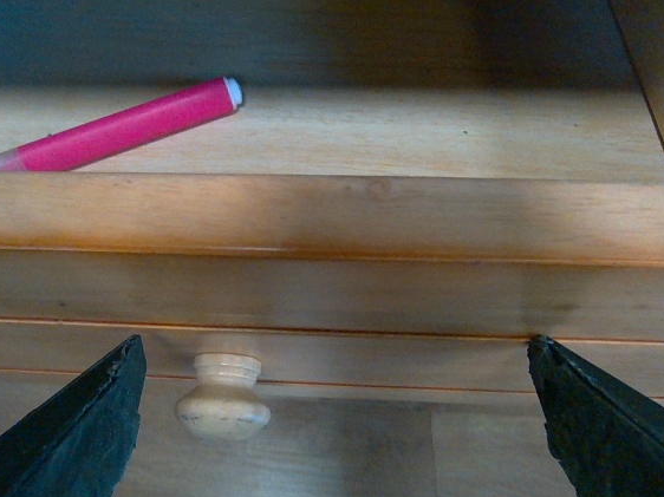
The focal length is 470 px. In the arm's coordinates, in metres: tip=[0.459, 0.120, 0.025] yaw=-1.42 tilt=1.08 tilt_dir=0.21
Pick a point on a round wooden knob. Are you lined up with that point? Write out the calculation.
Round wooden knob: pixel (221, 393)
Spot straight below the gripper: (327, 347)
Error right in the image ≈ -0.024 m
Error up in the image ≈ -0.007 m
Image right, in the arm's axes = (cos(yaw), sin(yaw)) = (cos(-1.42), sin(-1.42)) = (0.150, -0.989)
Image up, in the arm's axes = (-sin(yaw), cos(yaw)) = (0.989, 0.150)
Move = error right · image right + error up · image up = -0.024 · (0.150, -0.989) + (-0.007) · (0.989, 0.150) = (-0.011, 0.023) m
New position = tip + move = (0.459, 0.120) + (-0.011, 0.023) = (0.448, 0.143) m
Length of the move = √((-0.011)² + 0.023²) = 0.025 m
Lined up (within 0.02 m)? 0.025 ≥ 0.02, so no
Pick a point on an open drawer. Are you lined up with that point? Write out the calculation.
Open drawer: pixel (290, 218)
Spot straight below the gripper: (327, 347)
Error right in the image ≈ -0.005 m
Error up in the image ≈ 0.007 m
Image right, in the arm's axes = (cos(yaw), sin(yaw)) = (cos(-1.42), sin(-1.42)) = (0.150, -0.989)
Image up, in the arm's axes = (-sin(yaw), cos(yaw)) = (0.989, 0.150)
Move = error right · image right + error up · image up = -0.005 · (0.150, -0.989) + 0.007 · (0.989, 0.150) = (0.006, 0.006) m
New position = tip + move = (0.459, 0.120) + (0.006, 0.006) = (0.465, 0.126) m
Length of the move = √(0.006² + 0.006²) = 0.008 m
Lined up (within 0.02 m)? 0.008 < 0.02, so yes
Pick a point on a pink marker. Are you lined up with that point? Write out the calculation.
Pink marker: pixel (114, 130)
Spot straight below the gripper: (327, 347)
Error right in the image ≈ -0.079 m
Error up in the image ≈ 0.094 m
Image right, in the arm's axes = (cos(yaw), sin(yaw)) = (cos(-1.42), sin(-1.42)) = (0.150, -0.989)
Image up, in the arm's axes = (-sin(yaw), cos(yaw)) = (0.989, 0.150)
Move = error right · image right + error up · image up = -0.079 · (0.150, -0.989) + 0.094 · (0.989, 0.150) = (0.081, 0.092) m
New position = tip + move = (0.459, 0.120) + (0.081, 0.092) = (0.540, 0.212) m
Length of the move = √(0.081² + 0.092²) = 0.123 m
Lined up (within 0.02 m)? 0.123 ≥ 0.02, so no
